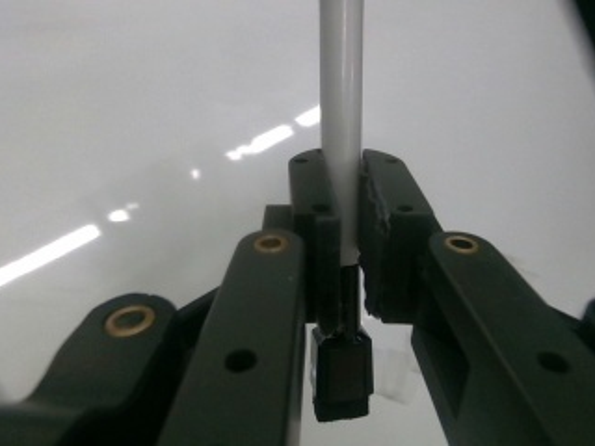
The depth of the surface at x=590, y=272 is 266 mm.
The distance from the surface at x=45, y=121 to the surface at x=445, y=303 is 157 mm.
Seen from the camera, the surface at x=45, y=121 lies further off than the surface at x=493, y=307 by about 94 mm.
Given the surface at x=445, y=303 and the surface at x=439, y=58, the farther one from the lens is the surface at x=439, y=58.
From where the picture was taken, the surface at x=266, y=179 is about 186 mm away.
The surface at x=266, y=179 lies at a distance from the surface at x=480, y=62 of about 161 mm.
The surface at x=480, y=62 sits 244 mm from the camera.
